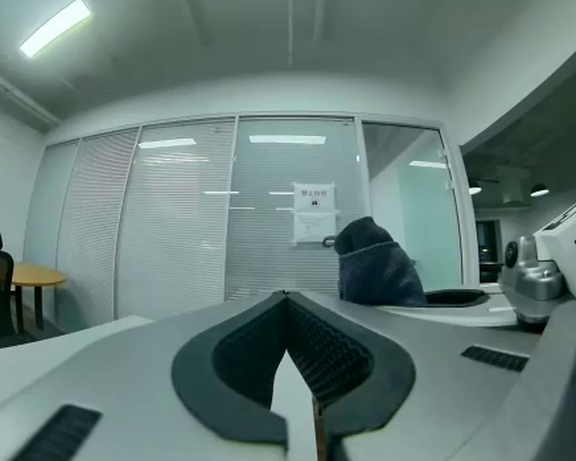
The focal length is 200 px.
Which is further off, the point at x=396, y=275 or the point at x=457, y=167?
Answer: the point at x=457, y=167
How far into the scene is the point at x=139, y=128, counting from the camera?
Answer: 5.8 feet
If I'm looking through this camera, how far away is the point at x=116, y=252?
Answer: 5.3 feet
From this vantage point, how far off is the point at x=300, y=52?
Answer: 6.0 feet
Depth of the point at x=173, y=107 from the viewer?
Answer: 5.9 feet
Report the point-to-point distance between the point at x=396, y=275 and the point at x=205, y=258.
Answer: 5.6 feet
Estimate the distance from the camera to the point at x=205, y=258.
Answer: 5.3 feet
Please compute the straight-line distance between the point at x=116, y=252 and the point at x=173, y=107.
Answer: 5.5 feet
